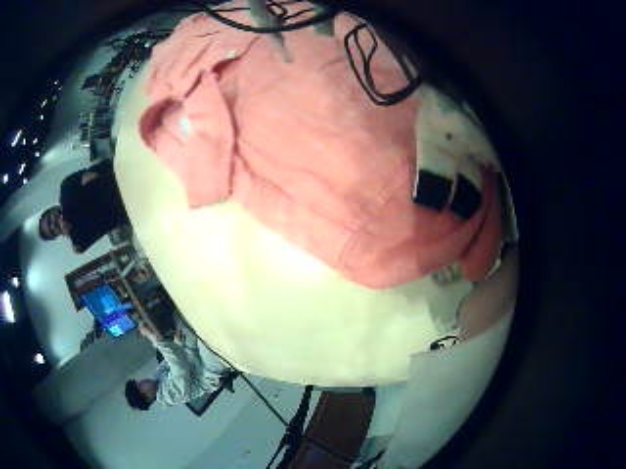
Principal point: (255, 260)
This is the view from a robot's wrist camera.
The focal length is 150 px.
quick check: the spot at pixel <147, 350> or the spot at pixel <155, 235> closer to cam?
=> spot at pixel <155, 235>
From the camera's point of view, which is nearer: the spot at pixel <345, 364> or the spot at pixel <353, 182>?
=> spot at pixel <353, 182>
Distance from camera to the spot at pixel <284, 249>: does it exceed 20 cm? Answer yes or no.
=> No.
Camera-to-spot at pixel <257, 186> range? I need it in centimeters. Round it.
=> 10
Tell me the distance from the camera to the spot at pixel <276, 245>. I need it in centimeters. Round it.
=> 12
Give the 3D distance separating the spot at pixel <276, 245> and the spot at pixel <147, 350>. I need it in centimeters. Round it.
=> 262
